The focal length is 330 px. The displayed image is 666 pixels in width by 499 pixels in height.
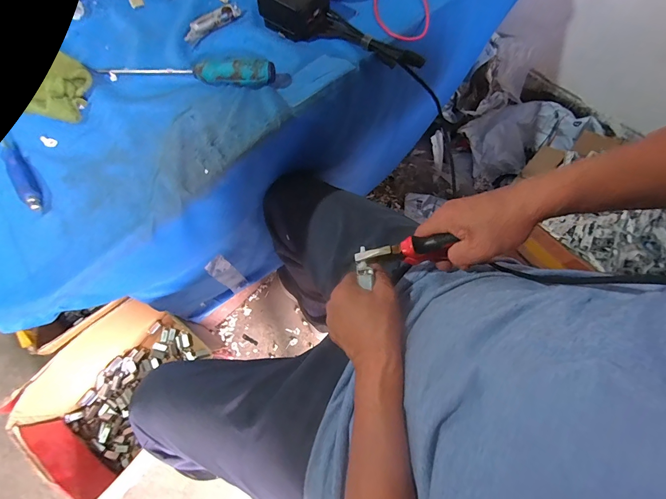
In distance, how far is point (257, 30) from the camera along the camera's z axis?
483 millimetres

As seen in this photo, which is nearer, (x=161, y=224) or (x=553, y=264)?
(x=161, y=224)

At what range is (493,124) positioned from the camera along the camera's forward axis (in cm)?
96.3

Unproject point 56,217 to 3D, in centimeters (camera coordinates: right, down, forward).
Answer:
(-31.6, -3.7, 37.8)

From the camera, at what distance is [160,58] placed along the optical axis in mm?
466

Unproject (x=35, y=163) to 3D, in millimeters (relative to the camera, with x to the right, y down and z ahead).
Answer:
(-360, -104, 400)

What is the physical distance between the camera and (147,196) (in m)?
0.385

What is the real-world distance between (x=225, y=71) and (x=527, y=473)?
20.01 inches

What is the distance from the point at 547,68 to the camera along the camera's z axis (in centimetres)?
87.8

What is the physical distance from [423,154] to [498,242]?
858mm

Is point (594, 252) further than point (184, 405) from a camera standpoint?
Yes

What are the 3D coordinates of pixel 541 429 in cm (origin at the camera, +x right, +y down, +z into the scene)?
(13.0, 11.3, 20.7)

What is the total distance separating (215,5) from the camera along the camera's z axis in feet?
1.665

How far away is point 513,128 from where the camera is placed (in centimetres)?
94.2

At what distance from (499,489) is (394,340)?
0.461ft

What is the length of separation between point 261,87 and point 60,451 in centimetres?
89.4

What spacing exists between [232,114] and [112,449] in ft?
2.896

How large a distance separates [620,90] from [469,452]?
98.4cm

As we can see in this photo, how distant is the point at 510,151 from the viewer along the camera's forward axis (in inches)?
38.09

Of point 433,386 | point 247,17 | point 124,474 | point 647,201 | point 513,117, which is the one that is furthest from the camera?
point 513,117

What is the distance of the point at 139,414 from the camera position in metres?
0.457

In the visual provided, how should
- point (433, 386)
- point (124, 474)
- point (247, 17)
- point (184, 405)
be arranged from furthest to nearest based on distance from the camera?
1. point (124, 474)
2. point (247, 17)
3. point (184, 405)
4. point (433, 386)

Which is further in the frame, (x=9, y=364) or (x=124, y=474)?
(x=9, y=364)
